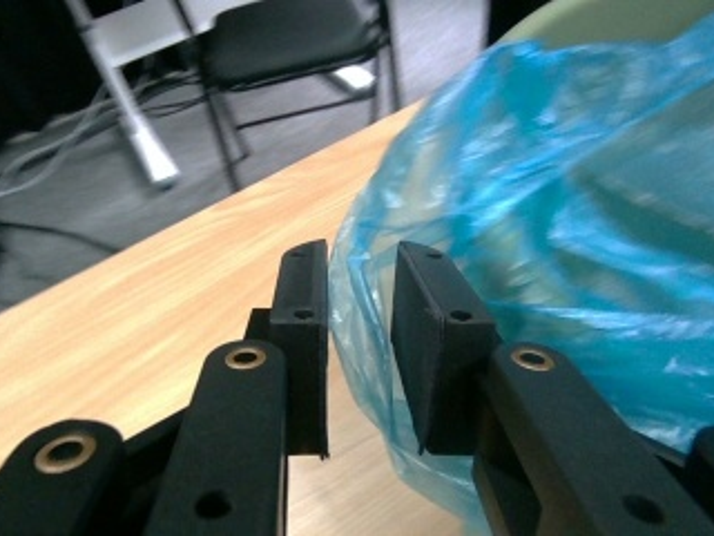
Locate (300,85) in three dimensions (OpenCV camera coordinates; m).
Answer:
(-0.210, -0.663, 1.753)

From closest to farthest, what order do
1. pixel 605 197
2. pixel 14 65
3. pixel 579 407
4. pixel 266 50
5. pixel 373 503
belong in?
1. pixel 579 407
2. pixel 605 197
3. pixel 373 503
4. pixel 266 50
5. pixel 14 65

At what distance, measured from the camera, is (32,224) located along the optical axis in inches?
56.04

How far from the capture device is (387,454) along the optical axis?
26.8 centimetres

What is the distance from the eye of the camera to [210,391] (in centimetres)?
6.3

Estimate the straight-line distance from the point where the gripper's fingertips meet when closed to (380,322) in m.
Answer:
0.008

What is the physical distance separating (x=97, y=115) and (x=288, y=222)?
67.19 inches

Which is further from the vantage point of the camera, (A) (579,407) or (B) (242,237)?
(B) (242,237)

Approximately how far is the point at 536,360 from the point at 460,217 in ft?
0.190

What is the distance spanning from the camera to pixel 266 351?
2.84 inches

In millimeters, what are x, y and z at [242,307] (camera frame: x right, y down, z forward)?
(-84, 28, 346)

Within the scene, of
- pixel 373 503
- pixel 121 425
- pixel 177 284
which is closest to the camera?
pixel 373 503

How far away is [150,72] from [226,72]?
1069mm

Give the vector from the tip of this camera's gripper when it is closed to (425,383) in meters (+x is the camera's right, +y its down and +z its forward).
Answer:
(0.011, 0.012, -0.031)

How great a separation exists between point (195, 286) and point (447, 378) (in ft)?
1.039

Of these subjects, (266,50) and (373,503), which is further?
(266,50)

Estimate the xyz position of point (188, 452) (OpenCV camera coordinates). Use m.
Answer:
(-0.019, 0.021, 0.053)

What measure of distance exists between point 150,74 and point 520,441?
211.4 cm

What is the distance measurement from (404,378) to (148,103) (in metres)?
2.031

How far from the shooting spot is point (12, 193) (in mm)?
1545

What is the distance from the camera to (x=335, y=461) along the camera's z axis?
26.7 centimetres

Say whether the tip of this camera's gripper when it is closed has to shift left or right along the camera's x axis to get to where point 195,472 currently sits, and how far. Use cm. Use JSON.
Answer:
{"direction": "left", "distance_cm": 1.7}

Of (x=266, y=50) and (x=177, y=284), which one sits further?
(x=266, y=50)

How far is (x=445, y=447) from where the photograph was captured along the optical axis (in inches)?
3.30

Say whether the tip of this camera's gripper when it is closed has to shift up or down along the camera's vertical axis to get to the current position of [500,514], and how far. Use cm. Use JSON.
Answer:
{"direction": "down", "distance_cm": 2.6}

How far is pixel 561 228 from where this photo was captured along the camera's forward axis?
0.117 m

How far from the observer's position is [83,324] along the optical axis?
349mm
